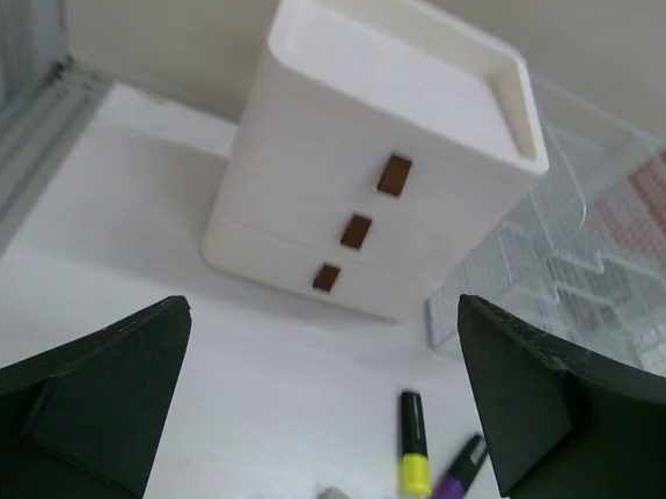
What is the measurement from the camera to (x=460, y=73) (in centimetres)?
49.4

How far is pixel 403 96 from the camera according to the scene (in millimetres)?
402

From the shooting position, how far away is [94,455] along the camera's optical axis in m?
0.09

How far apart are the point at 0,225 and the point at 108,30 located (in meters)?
0.33

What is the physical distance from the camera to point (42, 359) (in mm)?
93

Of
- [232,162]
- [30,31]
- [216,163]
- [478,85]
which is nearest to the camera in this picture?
[232,162]

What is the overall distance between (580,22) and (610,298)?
0.38 metres

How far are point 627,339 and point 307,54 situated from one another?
1.866ft

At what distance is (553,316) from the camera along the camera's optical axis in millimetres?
681

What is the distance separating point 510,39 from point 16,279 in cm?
64.1

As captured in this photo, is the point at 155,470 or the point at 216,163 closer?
the point at 155,470

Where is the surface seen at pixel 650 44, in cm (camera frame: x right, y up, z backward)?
(42.6, 27.5, -60.0)

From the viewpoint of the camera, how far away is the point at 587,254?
1.459 ft

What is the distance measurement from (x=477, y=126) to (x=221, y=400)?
35.0 cm

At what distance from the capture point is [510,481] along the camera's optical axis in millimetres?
103

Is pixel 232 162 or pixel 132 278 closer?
pixel 232 162

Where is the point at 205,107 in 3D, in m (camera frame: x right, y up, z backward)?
(-0.195, 0.218, -0.696)

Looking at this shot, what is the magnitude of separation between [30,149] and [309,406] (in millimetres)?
434

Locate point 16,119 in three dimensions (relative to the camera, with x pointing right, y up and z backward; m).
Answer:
(-0.385, 0.158, -0.552)

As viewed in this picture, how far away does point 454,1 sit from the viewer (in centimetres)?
57.5

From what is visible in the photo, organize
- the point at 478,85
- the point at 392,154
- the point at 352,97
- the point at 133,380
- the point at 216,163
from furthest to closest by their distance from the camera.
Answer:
1. the point at 216,163
2. the point at 478,85
3. the point at 392,154
4. the point at 352,97
5. the point at 133,380

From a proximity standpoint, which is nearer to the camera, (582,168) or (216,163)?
(216,163)

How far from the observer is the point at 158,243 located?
497 millimetres
